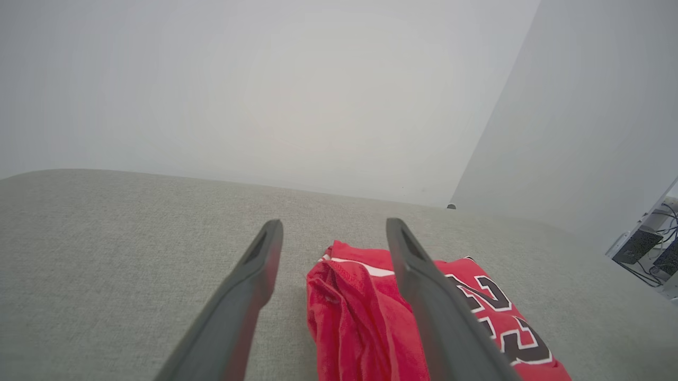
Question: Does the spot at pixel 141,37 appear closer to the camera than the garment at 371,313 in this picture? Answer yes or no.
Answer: No.

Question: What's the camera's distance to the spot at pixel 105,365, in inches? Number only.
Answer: 6.3

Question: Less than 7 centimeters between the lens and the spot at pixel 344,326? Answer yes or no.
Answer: No.

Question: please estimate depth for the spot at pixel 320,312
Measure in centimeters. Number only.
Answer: 16.1

